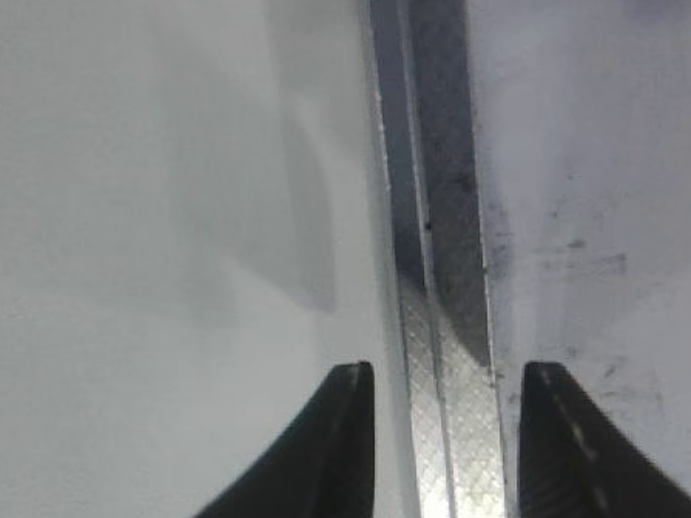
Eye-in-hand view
In gripper coordinates, the offset from the fingertips to the frame rail at (434, 261) is 0.003 metres left, 0.022 metres up and 0.021 metres forward.
